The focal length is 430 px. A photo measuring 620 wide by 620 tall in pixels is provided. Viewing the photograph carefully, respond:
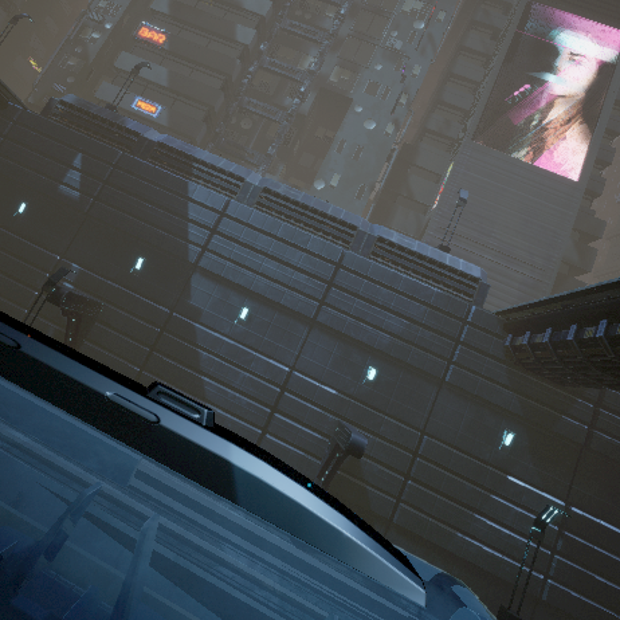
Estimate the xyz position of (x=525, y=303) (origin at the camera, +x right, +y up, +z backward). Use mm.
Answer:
(8167, 374, -17674)

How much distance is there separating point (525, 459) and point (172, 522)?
14199 millimetres

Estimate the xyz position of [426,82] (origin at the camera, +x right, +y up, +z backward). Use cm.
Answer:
(1463, 2925, -5388)

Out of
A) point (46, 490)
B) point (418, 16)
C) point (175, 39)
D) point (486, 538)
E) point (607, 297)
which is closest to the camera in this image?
point (46, 490)

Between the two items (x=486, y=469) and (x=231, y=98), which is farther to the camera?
(x=231, y=98)

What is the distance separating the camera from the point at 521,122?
54378 mm

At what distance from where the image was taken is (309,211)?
2054 cm

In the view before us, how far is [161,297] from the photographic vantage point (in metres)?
19.2

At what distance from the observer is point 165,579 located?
11.1 meters

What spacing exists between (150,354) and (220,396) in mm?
3609

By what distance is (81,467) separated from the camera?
14.3 meters

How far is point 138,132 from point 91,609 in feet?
73.6

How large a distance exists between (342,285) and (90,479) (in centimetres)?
1227

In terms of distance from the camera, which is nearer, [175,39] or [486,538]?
[486,538]

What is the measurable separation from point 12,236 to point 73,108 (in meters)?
7.56

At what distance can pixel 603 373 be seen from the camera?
1510 centimetres

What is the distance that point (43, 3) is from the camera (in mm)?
38945

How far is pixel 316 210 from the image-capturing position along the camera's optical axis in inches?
806

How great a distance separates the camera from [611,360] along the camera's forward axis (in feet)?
46.8

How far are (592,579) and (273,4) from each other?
41.1m

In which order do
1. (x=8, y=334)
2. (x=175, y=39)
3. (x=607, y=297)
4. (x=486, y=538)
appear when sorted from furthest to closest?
1. (x=175, y=39)
2. (x=486, y=538)
3. (x=607, y=297)
4. (x=8, y=334)

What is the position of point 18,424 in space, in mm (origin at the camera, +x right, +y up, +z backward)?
(-2735, -1060, -3868)

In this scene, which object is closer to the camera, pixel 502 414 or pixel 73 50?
pixel 502 414
